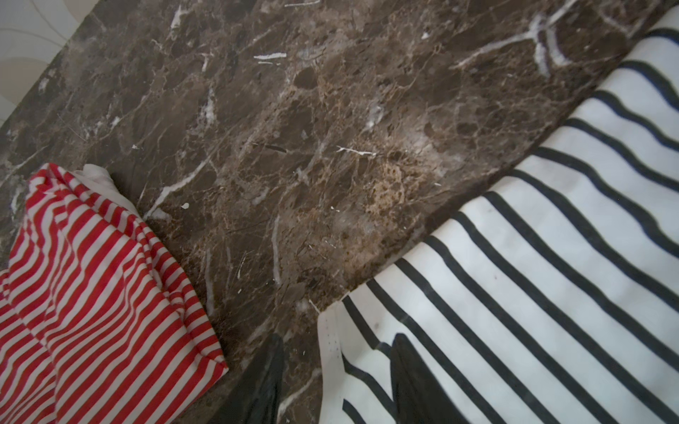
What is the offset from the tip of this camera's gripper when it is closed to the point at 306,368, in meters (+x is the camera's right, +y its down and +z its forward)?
(-0.017, 0.036, 0.047)

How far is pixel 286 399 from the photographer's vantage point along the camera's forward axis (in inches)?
5.57

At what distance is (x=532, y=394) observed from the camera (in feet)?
0.375

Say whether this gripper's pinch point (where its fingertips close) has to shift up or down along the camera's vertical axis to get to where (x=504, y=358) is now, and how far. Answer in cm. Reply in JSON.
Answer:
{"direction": "down", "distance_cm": 1.8}

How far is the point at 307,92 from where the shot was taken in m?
0.162

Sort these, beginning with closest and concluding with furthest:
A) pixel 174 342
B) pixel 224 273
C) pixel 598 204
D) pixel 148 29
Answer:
pixel 598 204 < pixel 174 342 < pixel 224 273 < pixel 148 29

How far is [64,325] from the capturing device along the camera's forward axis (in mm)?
160

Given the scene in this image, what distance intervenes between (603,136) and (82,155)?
36.3 centimetres

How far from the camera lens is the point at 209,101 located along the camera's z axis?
181 millimetres

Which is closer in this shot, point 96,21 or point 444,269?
point 444,269

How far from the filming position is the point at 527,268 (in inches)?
4.74

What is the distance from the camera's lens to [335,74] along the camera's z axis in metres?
0.159

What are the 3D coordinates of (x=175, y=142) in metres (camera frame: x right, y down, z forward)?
(-0.124, -0.050, 0.184)

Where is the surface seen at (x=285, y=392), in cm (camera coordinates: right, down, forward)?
(-3.0, 10.1, 14.2)

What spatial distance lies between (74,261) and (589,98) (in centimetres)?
30.9

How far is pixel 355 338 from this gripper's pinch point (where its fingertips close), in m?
0.038

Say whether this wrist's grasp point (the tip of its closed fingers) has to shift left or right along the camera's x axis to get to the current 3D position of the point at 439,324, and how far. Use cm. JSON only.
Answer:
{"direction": "right", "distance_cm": 5.5}

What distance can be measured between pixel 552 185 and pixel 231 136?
194 mm

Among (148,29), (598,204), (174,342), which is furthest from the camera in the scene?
(148,29)

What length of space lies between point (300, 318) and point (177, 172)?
137 millimetres

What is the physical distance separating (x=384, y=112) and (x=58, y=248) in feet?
0.752

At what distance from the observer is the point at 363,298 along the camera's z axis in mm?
130

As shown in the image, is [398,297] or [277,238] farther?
[277,238]

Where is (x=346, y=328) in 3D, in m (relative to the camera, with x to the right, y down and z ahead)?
(0.006, 0.059, 0.130)

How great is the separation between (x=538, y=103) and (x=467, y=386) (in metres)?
0.145

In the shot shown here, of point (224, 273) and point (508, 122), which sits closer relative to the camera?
point (508, 122)

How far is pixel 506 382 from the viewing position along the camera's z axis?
11.7cm
